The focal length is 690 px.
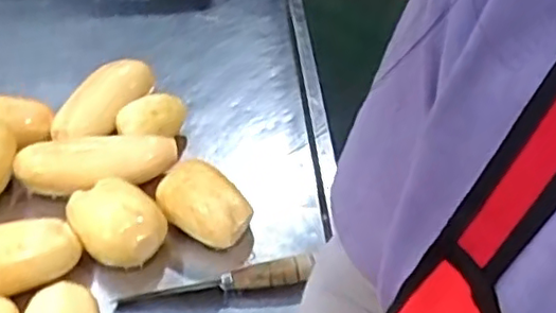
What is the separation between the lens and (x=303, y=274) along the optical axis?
693 millimetres

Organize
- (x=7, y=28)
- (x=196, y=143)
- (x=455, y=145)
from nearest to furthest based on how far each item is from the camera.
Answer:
(x=455, y=145)
(x=196, y=143)
(x=7, y=28)

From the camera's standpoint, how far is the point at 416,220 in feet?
0.968

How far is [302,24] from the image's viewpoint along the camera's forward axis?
1.014 meters

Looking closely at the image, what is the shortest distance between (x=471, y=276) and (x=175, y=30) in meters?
0.847

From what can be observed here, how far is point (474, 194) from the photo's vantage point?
0.876 feet

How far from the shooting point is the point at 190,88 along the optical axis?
37.28 inches

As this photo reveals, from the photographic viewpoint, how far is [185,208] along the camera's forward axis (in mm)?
718

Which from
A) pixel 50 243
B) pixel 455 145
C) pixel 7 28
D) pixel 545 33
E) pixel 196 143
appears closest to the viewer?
pixel 545 33

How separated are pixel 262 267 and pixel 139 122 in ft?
0.816

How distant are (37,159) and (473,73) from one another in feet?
1.954

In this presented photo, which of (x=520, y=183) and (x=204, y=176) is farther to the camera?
(x=204, y=176)

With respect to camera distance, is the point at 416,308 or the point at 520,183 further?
the point at 416,308

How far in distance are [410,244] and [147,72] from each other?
705 millimetres

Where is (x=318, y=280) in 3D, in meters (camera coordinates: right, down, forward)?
(0.026, 0.079, 0.437)

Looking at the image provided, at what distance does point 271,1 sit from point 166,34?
19.2 cm

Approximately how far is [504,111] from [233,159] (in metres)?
0.636

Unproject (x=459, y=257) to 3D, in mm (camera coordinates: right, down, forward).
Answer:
(71, 40, 271)

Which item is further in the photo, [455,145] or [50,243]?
[50,243]

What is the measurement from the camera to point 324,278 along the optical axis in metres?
0.434

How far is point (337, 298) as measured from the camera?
0.423 meters

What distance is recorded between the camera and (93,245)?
2.267 feet

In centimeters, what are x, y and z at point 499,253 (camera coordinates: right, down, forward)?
(8.3, 3.6, 25.9)
